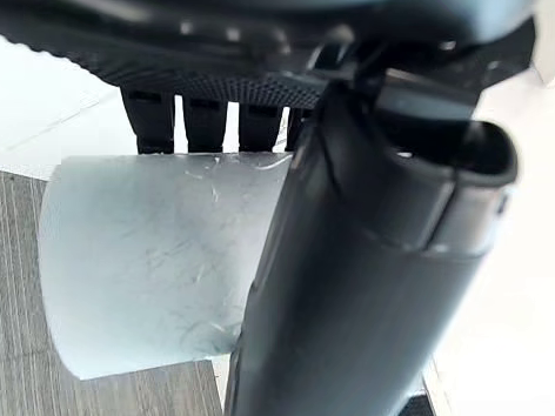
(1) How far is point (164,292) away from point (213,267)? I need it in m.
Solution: 0.013
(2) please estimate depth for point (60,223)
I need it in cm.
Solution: 8.6
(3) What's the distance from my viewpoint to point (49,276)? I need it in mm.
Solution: 84
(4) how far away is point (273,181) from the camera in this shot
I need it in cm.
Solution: 9.6
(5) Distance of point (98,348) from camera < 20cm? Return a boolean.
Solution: True
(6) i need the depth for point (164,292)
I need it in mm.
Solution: 84
